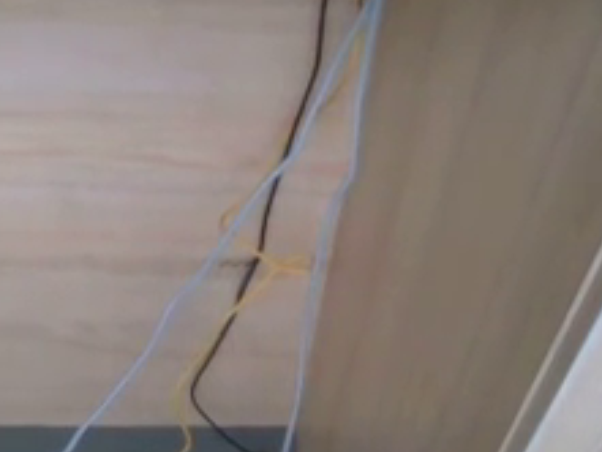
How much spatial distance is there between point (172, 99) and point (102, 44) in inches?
3.44

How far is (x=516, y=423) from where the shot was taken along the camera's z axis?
0.53 m

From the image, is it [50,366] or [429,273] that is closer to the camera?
[429,273]

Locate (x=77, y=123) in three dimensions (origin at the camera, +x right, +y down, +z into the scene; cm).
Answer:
(-22.4, -10.0, 92.4)

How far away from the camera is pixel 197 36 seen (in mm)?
875

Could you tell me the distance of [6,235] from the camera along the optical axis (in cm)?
100.7

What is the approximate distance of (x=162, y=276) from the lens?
1066mm

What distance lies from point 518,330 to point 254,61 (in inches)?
17.82

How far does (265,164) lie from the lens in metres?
0.98

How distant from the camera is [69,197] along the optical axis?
0.98 meters

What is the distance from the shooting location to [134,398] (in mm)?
1206

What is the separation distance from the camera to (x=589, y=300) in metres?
0.46

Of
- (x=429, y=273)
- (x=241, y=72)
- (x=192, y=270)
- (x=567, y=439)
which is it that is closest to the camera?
(x=567, y=439)

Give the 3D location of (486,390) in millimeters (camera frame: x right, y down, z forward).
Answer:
(116, 105, 581)

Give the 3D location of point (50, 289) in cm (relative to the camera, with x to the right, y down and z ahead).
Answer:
(-29.5, 7.8, 106.6)

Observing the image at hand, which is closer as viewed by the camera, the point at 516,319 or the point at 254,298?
the point at 516,319

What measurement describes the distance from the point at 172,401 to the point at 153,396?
0.093 ft

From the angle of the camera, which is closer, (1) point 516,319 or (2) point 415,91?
(1) point 516,319

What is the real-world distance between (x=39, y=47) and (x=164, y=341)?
41.9 centimetres

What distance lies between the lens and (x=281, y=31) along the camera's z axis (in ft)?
2.88

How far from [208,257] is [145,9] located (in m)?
0.31

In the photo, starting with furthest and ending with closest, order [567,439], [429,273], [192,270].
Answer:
1. [192,270]
2. [429,273]
3. [567,439]

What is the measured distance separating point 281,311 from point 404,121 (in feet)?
1.29
